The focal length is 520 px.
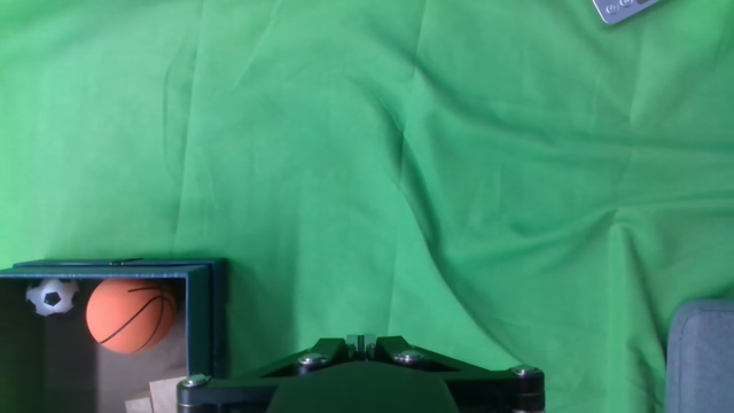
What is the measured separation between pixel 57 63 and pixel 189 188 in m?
0.148

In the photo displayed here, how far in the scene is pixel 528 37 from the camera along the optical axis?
0.426 meters

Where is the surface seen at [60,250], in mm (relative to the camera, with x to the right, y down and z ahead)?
(-252, 40, 424)

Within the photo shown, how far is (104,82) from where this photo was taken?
0.425 m

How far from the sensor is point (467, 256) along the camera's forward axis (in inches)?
16.70

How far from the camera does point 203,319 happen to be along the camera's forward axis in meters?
0.361

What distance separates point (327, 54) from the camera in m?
0.426

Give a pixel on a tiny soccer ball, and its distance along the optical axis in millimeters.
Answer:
(51, 297), 378 millimeters

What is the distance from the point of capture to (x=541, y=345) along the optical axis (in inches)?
16.68

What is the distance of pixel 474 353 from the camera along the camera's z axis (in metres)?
0.423

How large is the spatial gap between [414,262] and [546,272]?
108 millimetres

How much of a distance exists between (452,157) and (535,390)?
31.7cm

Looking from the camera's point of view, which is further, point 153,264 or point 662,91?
point 662,91

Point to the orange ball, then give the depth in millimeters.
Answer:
(131,314), 354 millimeters

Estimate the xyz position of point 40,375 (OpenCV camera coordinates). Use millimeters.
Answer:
(-261, 138, 411)

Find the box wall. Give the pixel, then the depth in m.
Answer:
(212, 316), 0.380 m

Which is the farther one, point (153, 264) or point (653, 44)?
point (653, 44)

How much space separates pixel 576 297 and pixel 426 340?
127 millimetres

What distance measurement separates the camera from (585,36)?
427 mm
